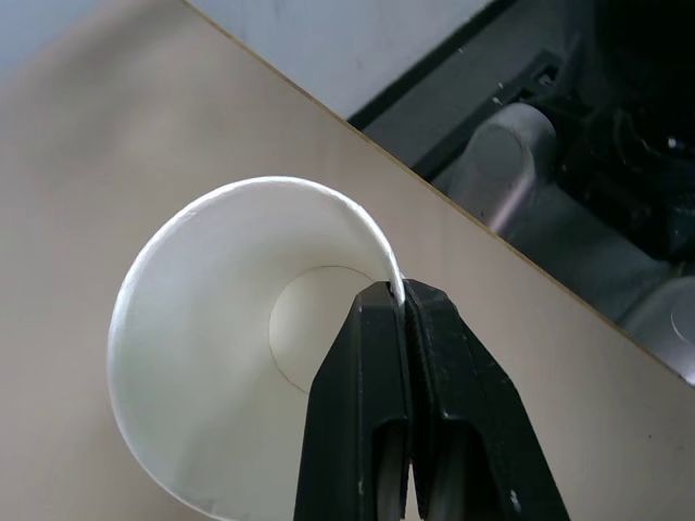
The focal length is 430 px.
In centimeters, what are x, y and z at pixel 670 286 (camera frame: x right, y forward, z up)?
(28.7, 37.7, -2.1)

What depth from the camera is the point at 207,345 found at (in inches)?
5.14

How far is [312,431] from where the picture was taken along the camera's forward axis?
0.060m

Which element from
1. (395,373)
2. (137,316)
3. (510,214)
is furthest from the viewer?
(510,214)

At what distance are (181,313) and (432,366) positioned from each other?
0.081m

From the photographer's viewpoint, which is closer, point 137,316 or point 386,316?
point 386,316

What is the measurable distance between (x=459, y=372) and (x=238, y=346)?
9.5cm

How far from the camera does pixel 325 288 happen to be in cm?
15.0

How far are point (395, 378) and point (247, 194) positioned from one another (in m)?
0.057

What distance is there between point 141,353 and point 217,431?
0.095 ft

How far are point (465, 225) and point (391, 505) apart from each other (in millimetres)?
256

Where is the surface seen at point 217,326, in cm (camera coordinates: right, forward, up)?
(-4.1, 13.5, -2.0)

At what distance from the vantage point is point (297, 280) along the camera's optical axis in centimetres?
15.4

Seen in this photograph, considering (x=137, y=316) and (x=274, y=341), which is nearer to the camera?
(x=137, y=316)

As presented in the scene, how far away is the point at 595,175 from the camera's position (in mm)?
390

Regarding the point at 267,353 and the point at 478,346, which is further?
the point at 267,353

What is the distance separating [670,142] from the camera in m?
0.314

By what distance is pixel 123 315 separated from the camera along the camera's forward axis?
0.101 meters

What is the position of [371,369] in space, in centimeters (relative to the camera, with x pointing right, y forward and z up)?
(0.4, 6.4, -1.6)

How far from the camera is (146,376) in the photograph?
10.4 centimetres

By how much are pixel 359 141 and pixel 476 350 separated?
29.6 centimetres

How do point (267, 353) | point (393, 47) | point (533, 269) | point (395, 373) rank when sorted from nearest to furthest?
point (395, 373) → point (267, 353) → point (533, 269) → point (393, 47)

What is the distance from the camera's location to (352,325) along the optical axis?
0.074 m
